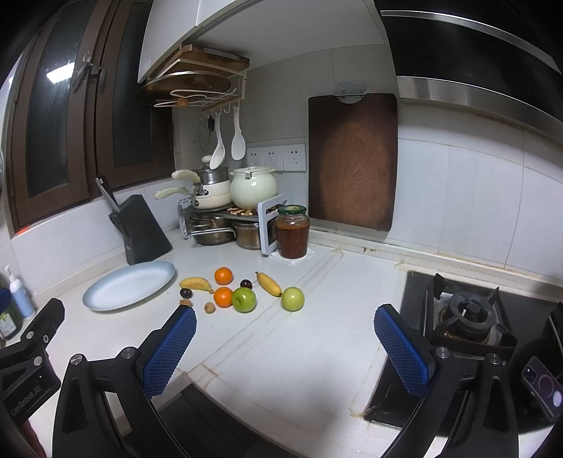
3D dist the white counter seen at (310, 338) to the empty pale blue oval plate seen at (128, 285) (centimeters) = 52.2
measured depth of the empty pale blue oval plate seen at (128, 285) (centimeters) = 50.5
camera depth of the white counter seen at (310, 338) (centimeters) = 36.1
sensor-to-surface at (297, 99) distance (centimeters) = 60.3
